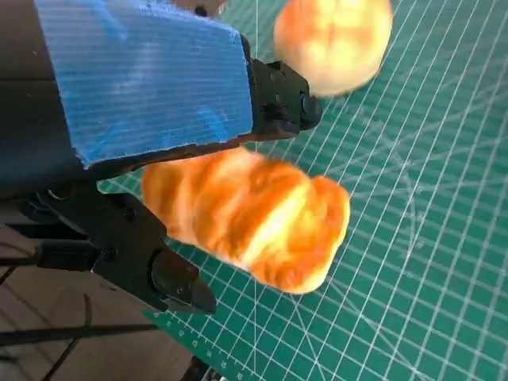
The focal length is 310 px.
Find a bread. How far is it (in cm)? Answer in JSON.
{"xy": [246, 206], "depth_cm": 14.5}
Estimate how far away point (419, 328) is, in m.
0.14
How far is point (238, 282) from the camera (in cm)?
17.3
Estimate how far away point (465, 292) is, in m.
0.14
